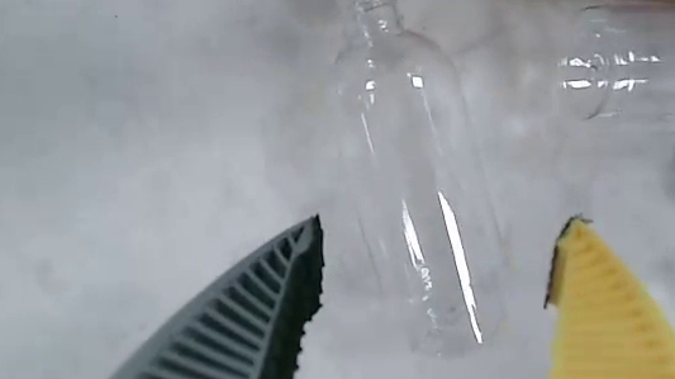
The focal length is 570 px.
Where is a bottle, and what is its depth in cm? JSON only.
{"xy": [418, 188], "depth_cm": 20.4}
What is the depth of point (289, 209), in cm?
19.8
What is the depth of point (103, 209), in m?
0.190
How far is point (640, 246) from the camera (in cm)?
21.9
